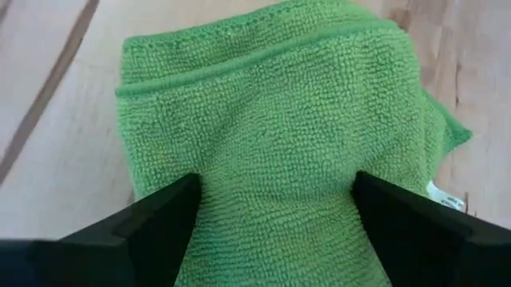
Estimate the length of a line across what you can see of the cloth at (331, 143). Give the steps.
True size: about 15.4 cm
Opposite edges: (124, 143), (461, 143)
Apparent size = 461 - 124 = 337 px
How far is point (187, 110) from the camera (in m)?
0.10
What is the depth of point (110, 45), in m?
0.11
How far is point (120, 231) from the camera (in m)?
0.06
